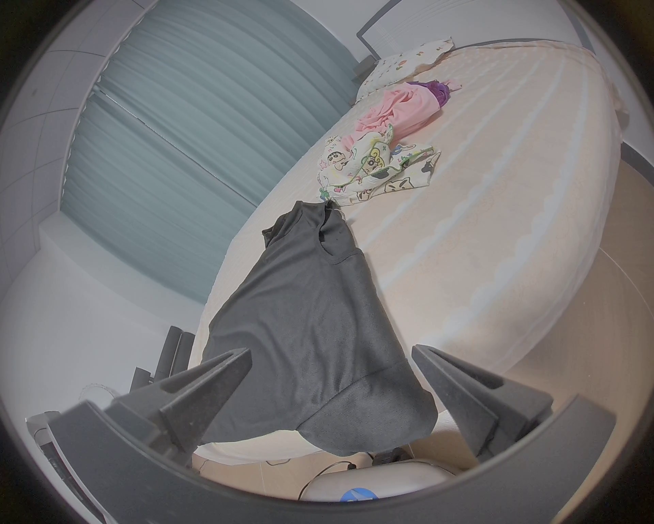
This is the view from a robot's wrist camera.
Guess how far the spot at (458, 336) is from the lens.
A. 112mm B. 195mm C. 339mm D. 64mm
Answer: A.
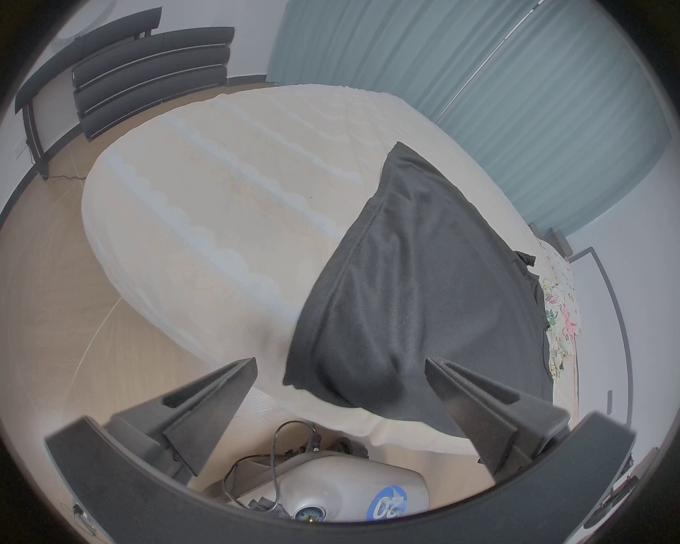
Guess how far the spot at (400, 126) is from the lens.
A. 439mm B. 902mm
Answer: A.
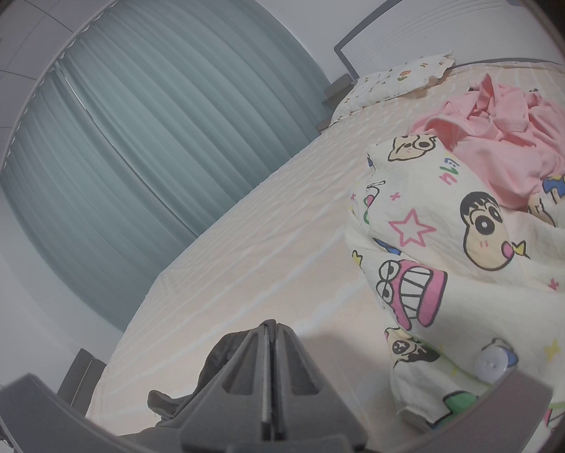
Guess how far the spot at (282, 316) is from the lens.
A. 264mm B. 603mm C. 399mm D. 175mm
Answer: D.
